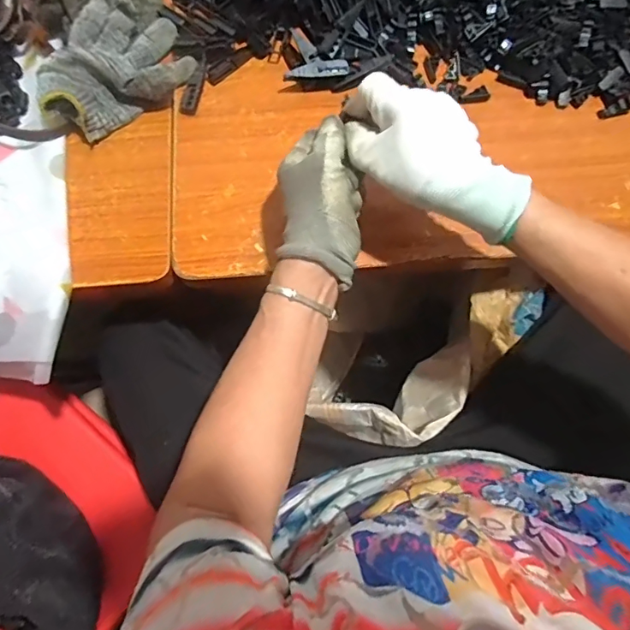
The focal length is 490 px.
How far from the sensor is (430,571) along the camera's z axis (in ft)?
0.896

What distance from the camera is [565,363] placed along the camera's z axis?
55.7 centimetres

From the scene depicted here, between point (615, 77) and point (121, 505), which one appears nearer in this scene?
point (615, 77)

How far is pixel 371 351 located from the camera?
0.878 meters

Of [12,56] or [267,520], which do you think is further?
[12,56]

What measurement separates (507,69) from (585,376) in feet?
1.084

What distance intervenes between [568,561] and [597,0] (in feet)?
1.755

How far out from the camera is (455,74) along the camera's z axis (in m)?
0.497

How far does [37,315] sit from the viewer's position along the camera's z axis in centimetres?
42.9

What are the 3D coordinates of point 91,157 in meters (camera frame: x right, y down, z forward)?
(-0.230, -0.162, 0.467)

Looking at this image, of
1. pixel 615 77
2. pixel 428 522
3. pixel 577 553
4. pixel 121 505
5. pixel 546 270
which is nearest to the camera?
pixel 577 553

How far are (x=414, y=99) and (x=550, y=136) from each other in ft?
0.696

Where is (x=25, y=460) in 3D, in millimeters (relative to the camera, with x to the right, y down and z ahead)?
(-340, 169, 560)

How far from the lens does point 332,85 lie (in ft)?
1.595

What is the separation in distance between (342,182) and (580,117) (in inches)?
11.52

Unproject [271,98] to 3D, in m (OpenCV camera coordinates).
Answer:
(-0.046, -0.227, 0.487)

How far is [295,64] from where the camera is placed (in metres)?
0.494

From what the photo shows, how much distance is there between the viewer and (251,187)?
46.6 cm

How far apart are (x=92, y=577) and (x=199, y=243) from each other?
38.4 cm

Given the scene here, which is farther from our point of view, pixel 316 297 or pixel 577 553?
pixel 316 297

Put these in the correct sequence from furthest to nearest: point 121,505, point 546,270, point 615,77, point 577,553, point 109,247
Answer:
point 121,505 → point 615,77 → point 109,247 → point 546,270 → point 577,553

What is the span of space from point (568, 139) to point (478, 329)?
215mm

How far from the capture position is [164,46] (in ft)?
1.591
